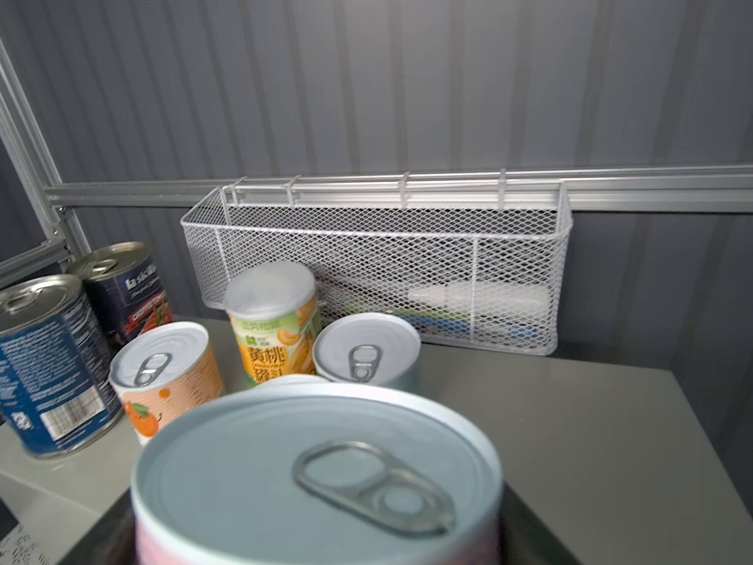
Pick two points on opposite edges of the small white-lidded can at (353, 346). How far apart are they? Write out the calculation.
True size ≈ 7.2 cm
Edge pixels: (316, 341), (418, 356)
Size in the image = √((418 - 316)² + (356 - 341)²) = 103 px
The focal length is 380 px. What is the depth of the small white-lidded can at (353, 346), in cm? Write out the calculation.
Depth = focal length · true size / size in the image = 380 · 7.2 / 103 = 26.6 cm
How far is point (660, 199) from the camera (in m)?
0.325
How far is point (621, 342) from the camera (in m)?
0.411
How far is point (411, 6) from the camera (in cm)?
35.3
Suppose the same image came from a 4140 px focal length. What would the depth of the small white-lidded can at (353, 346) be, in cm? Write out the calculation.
Depth = focal length · true size / size in the image = 4140 · 7.2 / 103 = 289.4 cm
